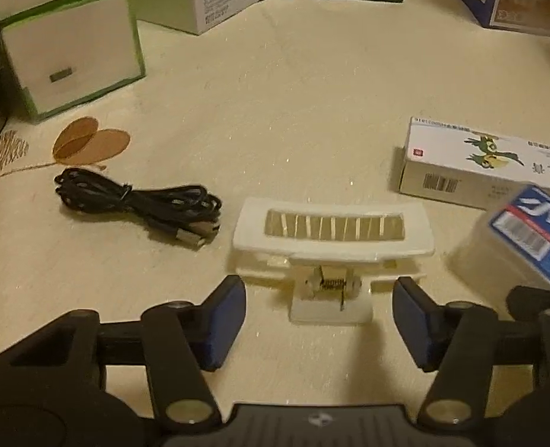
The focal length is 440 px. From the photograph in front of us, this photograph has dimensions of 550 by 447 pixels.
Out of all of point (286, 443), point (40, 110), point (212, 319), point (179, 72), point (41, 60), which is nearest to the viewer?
point (286, 443)

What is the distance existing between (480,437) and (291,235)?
0.467 ft

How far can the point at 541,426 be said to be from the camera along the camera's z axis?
2.05 inches

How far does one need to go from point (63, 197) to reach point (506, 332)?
0.734ft

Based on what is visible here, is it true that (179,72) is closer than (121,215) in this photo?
No

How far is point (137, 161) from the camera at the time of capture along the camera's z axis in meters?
0.26

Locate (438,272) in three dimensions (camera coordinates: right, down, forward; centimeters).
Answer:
(7.8, 2.5, 20.2)

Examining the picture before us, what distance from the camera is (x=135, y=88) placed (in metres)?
0.31

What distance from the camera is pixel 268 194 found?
0.789 ft

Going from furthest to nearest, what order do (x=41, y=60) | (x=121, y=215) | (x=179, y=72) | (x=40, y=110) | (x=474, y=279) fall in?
(x=179, y=72) > (x=40, y=110) > (x=41, y=60) > (x=121, y=215) > (x=474, y=279)

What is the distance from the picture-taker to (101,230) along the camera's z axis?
22.8 cm

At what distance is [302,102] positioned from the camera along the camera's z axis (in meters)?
0.29

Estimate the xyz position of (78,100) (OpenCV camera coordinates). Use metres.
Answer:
(-0.151, -0.089, 0.302)

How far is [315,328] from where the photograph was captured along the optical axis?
0.19 m

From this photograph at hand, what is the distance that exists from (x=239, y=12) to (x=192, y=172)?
21.8 centimetres

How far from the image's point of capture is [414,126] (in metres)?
0.23

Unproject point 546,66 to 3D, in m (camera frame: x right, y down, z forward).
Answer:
(0.239, -0.135, 0.321)

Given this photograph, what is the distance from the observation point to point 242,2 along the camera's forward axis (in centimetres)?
38.4

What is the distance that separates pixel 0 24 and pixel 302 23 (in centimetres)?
25.7

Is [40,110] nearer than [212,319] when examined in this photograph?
No

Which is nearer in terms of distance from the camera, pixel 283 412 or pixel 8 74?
pixel 283 412

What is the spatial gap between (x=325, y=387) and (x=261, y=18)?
0.33m

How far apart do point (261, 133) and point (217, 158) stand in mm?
34
